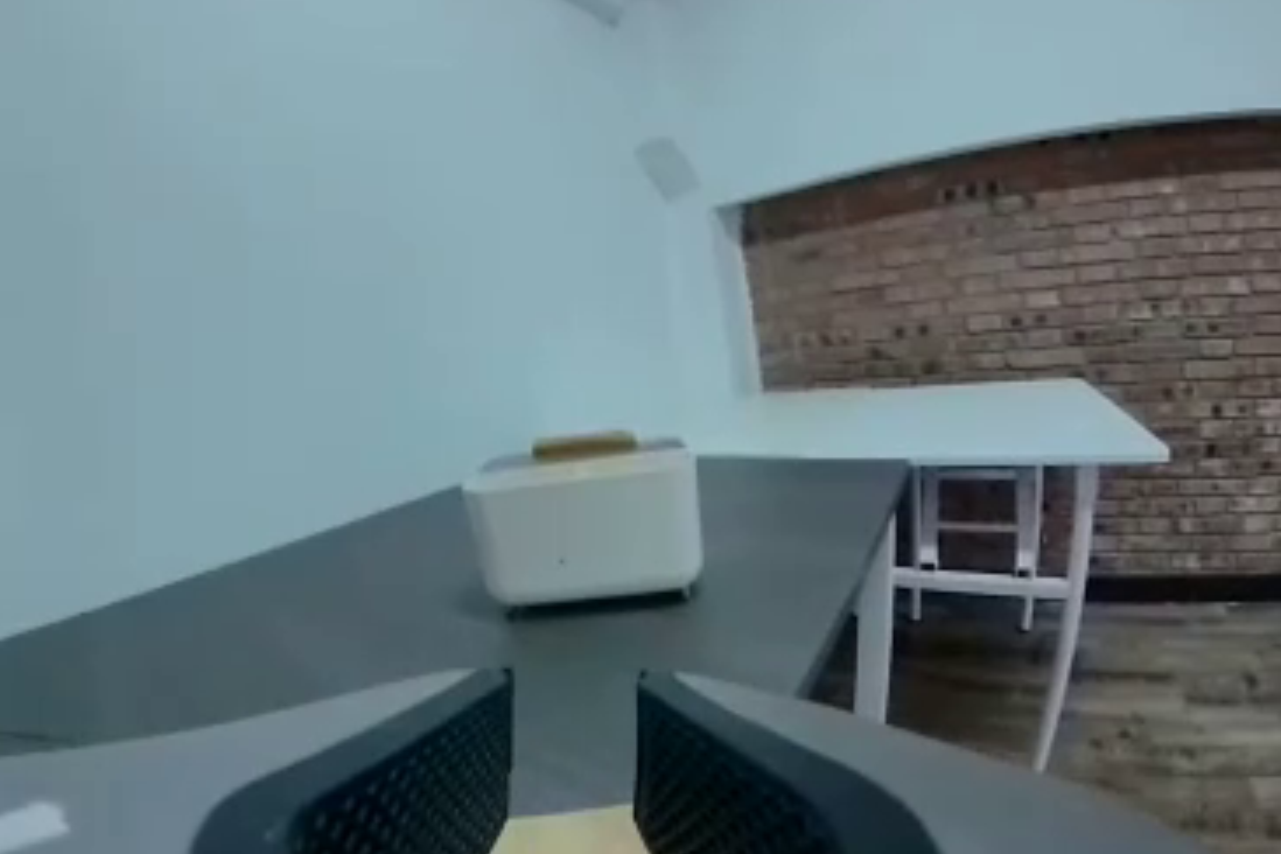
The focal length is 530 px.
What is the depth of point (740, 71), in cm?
148.6
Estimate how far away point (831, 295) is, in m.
1.629
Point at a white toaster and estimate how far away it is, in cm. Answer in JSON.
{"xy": [586, 519], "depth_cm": 44.0}
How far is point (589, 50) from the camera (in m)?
1.424
